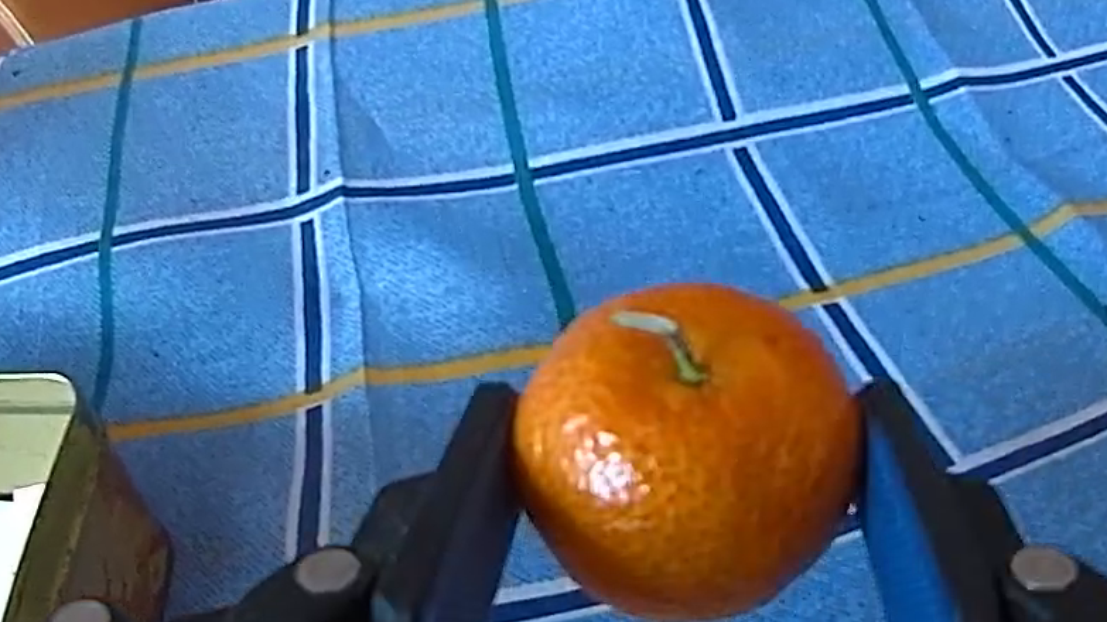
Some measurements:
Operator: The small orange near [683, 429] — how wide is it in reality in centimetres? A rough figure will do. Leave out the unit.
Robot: 4
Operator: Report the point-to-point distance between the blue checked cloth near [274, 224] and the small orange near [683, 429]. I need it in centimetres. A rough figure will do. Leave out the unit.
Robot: 22
